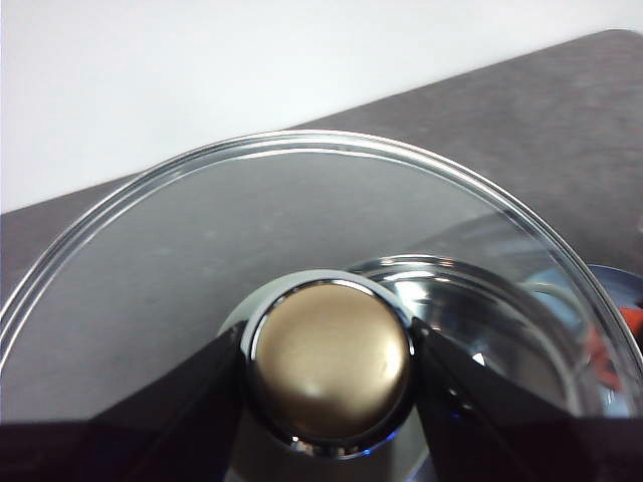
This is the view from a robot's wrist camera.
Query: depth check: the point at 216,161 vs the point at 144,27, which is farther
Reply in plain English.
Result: Of the point at 216,161 and the point at 144,27, the more distant from the viewpoint is the point at 144,27.
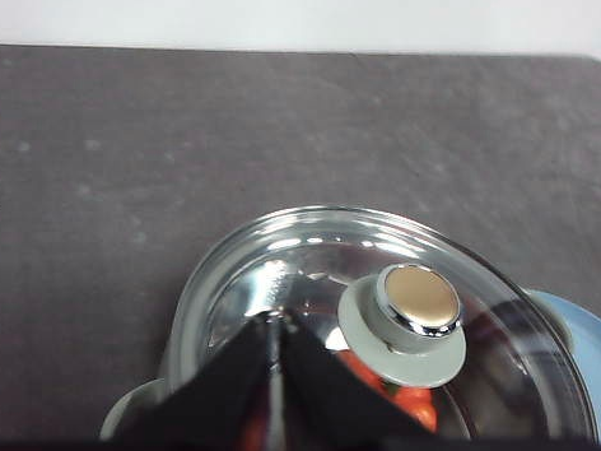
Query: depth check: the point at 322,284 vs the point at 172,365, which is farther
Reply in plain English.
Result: Of the point at 322,284 and the point at 172,365, the more distant from the viewpoint is the point at 322,284.
